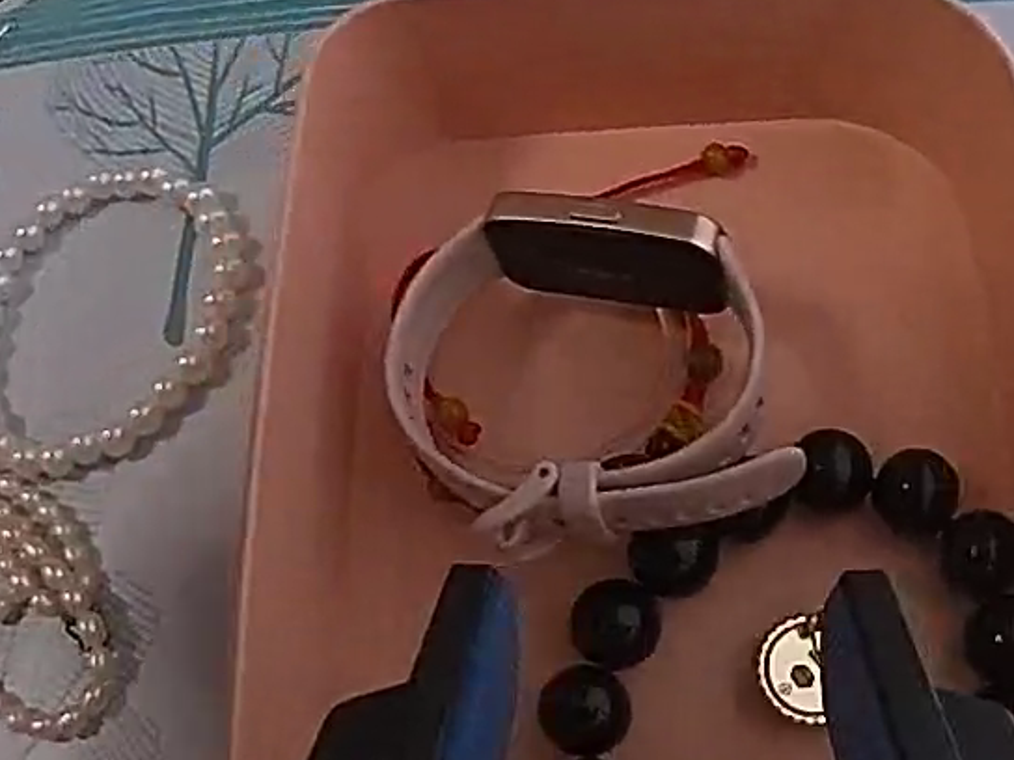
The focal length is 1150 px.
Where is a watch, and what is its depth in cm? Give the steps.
Location: (630, 254)
Edges: (524, 194), (628, 535)
Apparent size = sqrt((628 - 524)**2 + (535 - 194)**2) = 357 px
Actual size ~ 6.2 cm
Depth = focal length * actual size / apparent size = 1150 * 6.2 / 357 = 20.0 cm
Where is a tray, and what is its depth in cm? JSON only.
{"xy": [890, 213], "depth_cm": 23.2}
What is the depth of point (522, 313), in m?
0.225
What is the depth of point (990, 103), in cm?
20.1
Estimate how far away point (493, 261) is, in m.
0.214
